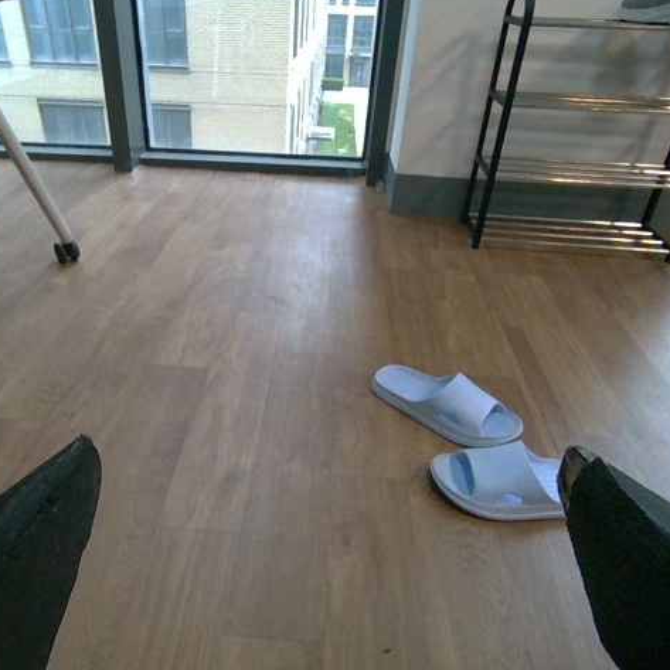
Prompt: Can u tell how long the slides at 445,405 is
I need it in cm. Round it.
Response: 23

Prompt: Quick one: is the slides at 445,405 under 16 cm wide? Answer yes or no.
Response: Yes.

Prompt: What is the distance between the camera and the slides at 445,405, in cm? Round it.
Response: 82

